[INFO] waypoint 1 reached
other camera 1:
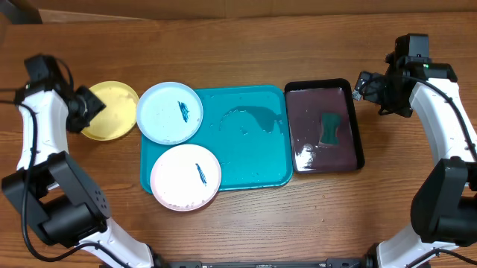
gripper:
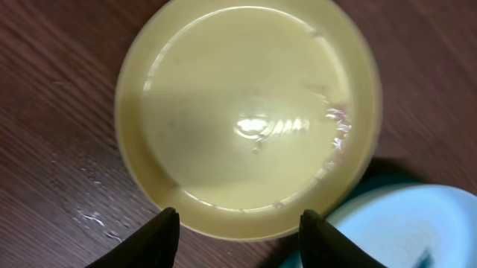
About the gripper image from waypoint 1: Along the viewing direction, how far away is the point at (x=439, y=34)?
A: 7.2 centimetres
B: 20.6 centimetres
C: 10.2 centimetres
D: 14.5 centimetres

B

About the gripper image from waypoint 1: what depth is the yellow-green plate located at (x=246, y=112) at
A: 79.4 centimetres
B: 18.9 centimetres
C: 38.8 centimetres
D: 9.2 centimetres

B

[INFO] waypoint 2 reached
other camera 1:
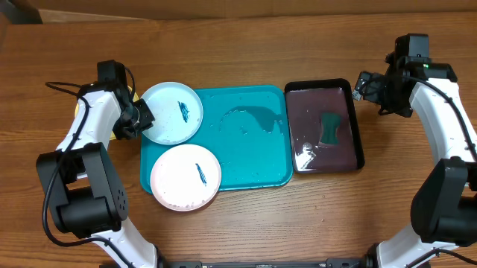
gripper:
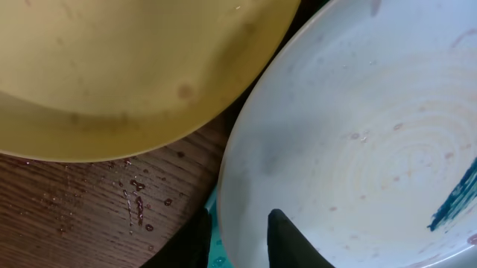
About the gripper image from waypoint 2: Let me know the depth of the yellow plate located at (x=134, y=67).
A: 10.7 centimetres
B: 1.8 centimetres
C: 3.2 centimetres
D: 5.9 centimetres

A

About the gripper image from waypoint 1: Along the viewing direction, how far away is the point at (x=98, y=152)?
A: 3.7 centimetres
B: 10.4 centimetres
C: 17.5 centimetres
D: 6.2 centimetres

C

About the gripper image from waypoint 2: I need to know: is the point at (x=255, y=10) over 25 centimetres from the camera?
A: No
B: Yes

A

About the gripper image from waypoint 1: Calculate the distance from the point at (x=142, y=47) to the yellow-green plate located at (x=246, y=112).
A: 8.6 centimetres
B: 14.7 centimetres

A

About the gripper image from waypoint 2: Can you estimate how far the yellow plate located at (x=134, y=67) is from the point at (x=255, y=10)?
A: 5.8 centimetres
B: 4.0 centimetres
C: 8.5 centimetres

A

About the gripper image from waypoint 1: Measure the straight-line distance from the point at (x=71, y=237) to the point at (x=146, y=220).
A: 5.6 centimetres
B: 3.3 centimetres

A

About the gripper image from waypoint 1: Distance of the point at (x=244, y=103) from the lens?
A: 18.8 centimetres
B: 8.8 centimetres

A

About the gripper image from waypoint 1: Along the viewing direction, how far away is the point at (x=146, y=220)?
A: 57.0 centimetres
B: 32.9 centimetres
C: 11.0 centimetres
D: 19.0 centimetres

D

